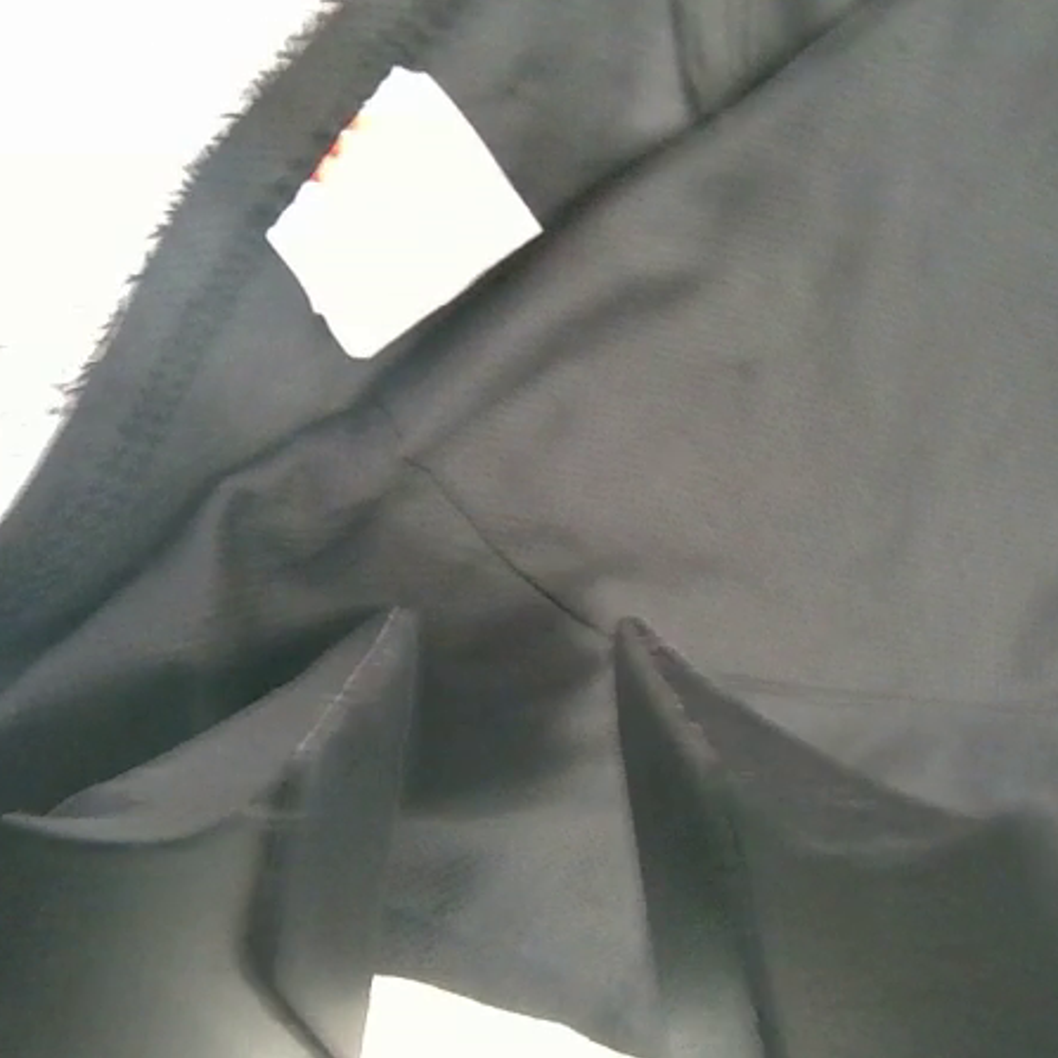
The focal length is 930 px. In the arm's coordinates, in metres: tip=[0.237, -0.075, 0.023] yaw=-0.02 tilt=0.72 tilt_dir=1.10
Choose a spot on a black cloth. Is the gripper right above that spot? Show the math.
Black cloth: at (872, 382)
Spot straight below the gripper: (489, 619)
Gap right in the image ≈ 0.071 m
Gap up in the image ≈ 0.038 m
Image right, in the arm's axes = (cos(yaw), sin(yaw)) = (cos(-0.02), sin(-0.02)) = (1.000, -0.020)
Image up, in the arm's axes = (-sin(yaw), cos(yaw)) = (0.020, 1.000)
Move = gap right × image right + gap up × image up = 0.071 × (1.000, -0.020) + 0.038 × (0.020, 1.000) = (0.072, 0.037) m
New position = tip + move = (0.237, -0.075) + (0.072, 0.037) = (0.309, -0.038) m
Length of the move = √(0.072² + 0.037²) = 0.081 m
Lined up (within 0.02 m)? 0.081 ≥ 0.02, so no
